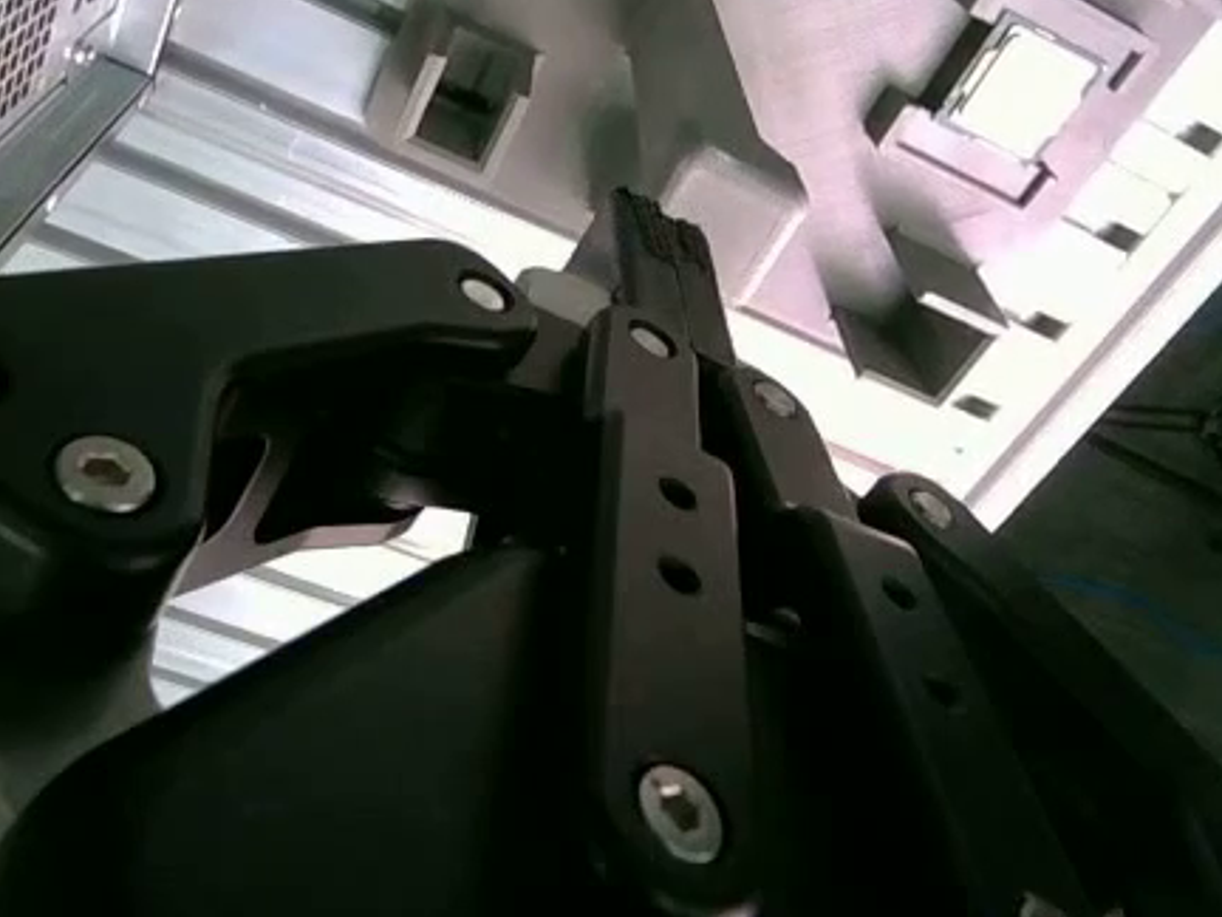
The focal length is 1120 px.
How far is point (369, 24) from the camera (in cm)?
34.1
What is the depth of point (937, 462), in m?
0.43
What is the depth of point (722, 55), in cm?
26.4
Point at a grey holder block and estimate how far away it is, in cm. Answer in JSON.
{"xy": [946, 321], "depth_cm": 36.6}
